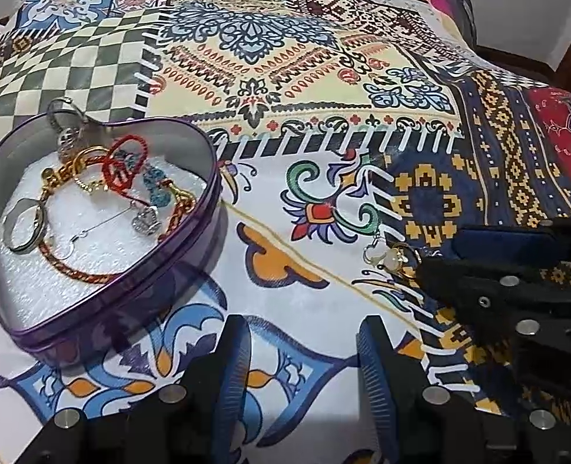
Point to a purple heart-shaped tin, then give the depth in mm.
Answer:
(164, 292), 119 mm

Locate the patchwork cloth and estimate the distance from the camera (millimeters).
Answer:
[305, 91], 172 millimeters

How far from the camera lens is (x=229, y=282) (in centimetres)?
13.4

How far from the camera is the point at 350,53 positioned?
7.96 inches

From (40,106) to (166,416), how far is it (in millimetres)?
176

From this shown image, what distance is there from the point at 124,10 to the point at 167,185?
0.419 meters

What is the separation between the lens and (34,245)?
0.106 m

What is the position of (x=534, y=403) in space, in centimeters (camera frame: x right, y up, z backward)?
(9.3, -6.5, -10.1)

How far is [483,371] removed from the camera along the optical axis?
11.3 centimetres

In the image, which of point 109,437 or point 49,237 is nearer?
point 109,437

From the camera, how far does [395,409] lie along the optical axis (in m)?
0.073

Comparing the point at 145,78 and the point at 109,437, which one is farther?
the point at 145,78

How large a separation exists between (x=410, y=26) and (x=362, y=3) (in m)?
0.083

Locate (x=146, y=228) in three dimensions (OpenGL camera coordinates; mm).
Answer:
(-47, 1, -116)

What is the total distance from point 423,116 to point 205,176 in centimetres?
11.8

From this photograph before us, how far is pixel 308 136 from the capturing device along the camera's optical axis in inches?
6.57

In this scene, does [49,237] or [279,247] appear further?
[279,247]

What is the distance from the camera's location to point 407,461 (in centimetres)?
6.2

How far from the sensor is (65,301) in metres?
0.098
